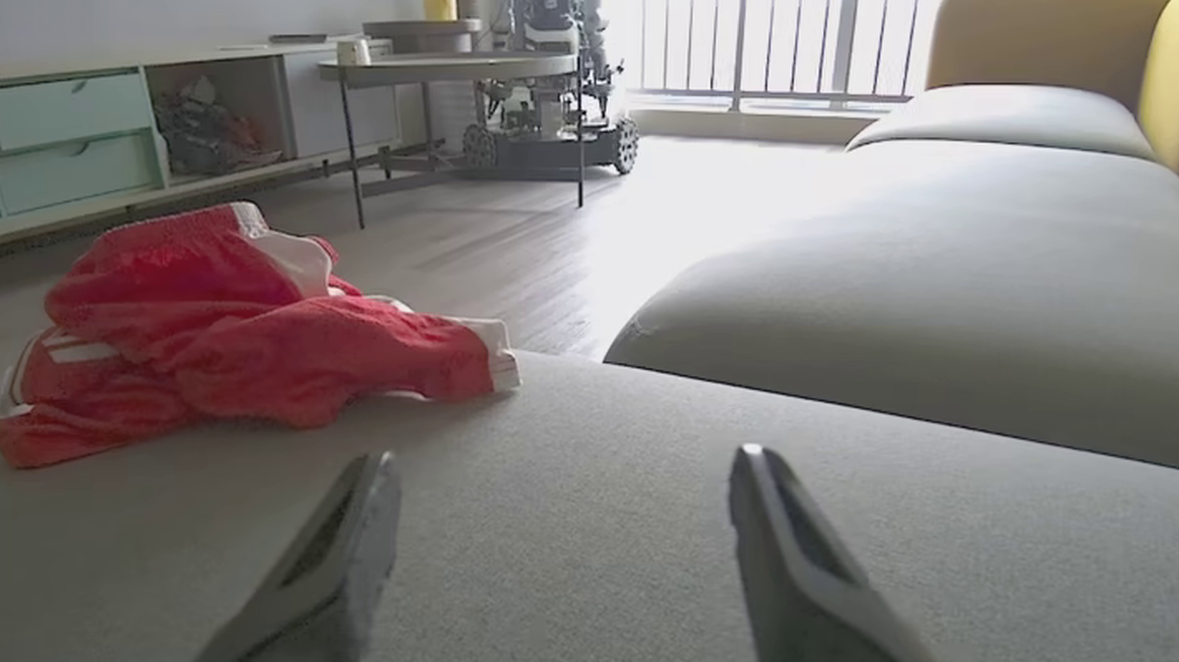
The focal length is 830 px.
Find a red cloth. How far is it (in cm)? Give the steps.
Pixel: (213, 327)
Endpoints: (223, 205), (253, 417)
Size in the image = sqrt((253 - 223)**2 + (417 - 205)**2) = 214 px
Physical size ~ 12.6 cm
Distance = focal length * physical size / size in the image = 830 * 12.6 / 214 = 48.9 cm
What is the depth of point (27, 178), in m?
2.007
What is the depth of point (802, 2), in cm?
342.1
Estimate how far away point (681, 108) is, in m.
3.780
